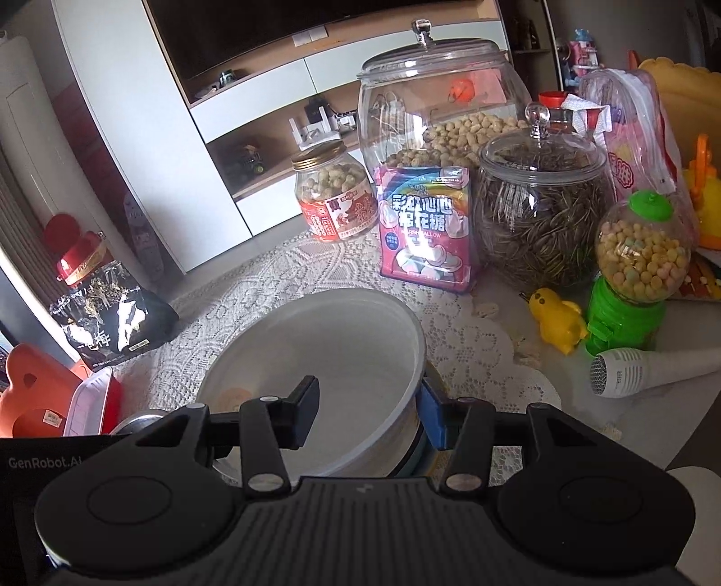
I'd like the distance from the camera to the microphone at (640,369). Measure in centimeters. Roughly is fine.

20 centimeters.

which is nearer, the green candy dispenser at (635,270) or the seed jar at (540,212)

The green candy dispenser.

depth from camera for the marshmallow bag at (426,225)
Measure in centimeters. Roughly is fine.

36 centimeters.

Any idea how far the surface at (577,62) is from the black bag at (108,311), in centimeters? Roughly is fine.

285 centimeters.

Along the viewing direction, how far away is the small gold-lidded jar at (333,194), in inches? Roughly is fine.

19 inches.

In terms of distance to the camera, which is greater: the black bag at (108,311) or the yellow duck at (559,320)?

The black bag.

